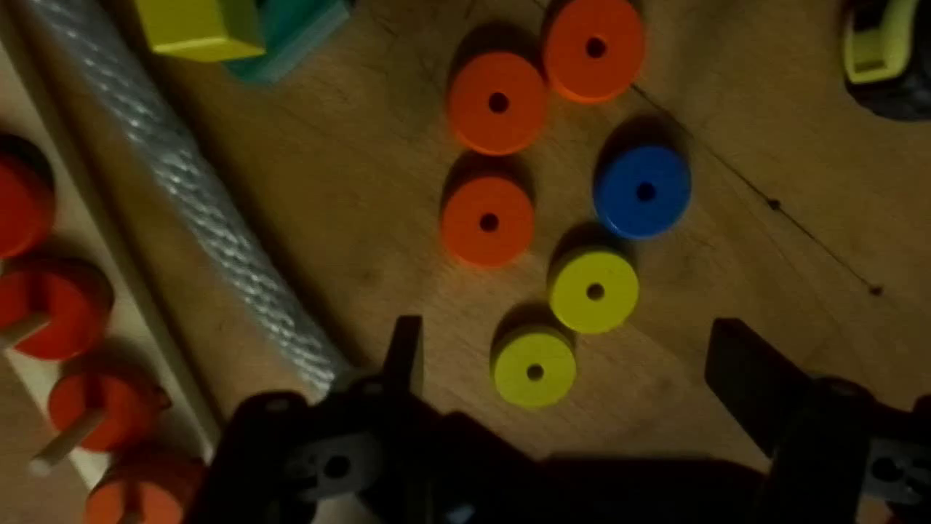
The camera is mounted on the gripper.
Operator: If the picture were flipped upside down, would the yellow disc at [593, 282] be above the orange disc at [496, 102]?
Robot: Yes
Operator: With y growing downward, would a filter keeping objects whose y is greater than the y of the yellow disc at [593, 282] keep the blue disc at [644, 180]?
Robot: No
